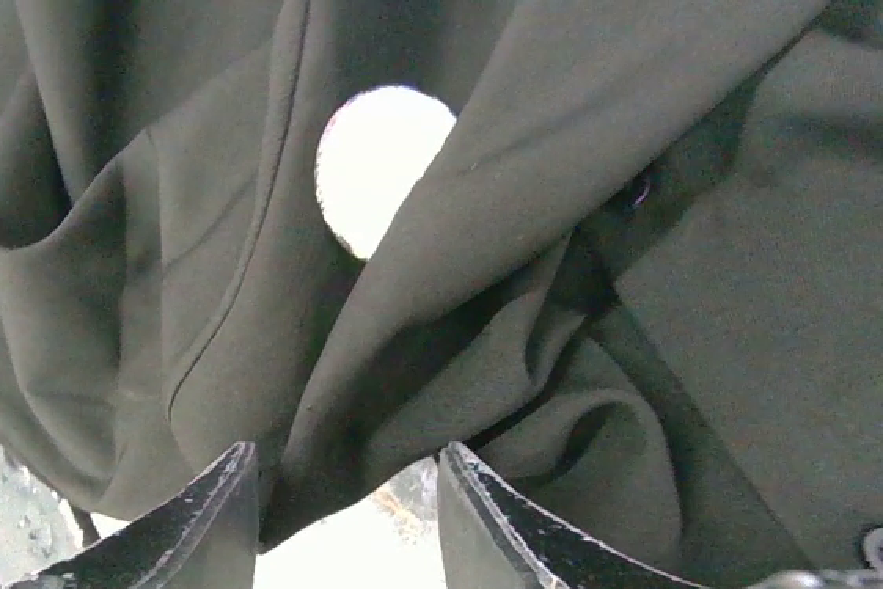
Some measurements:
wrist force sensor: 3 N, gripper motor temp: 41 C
Operator: Quick one: depth of the object at <379, 165>? (Unit: inches) Number only.
Robot: 6.0
Operator: Measure the object at <379, 165> for me, longest side. (Unit: inches) Number only.
Robot: 1.5
Operator: Determine the physical width of the object at <379, 165>. (Unit: inches) Number only.
Robot: 1.0
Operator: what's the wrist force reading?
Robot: 3 N
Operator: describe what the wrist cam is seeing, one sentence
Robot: A close-up of rumpled dark grey-green fabric with a bright white patch partly covered by a fold, and two gripper jaws reaching in from the bottom edge.
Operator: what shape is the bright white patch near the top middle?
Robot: Round, with one side hidden by a fold
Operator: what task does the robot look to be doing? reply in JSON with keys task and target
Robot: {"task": "possibly grasping or handling cloth", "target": "dark fabric"}
